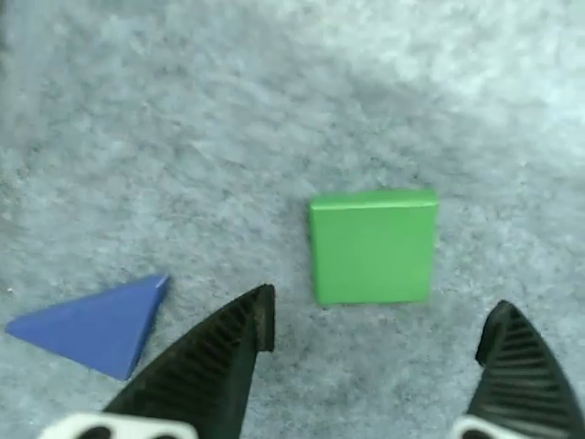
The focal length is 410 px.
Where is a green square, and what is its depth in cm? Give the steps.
Pixel: (372, 238)
Endpoints: (311, 248), (433, 245)
Span in pixels = sqrt((433 - 311)**2 + (248 - 245)**2) = 122 px
True span ~ 3.5 cm
Distance from the camera = focal length * true span / span in pixels = 410 * 3.5 / 122 = 11.8 cm
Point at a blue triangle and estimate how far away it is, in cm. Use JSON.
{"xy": [101, 329], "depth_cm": 13.8}
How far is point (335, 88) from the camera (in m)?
0.108
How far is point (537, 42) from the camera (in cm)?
10.1
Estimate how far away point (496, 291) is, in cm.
13.2
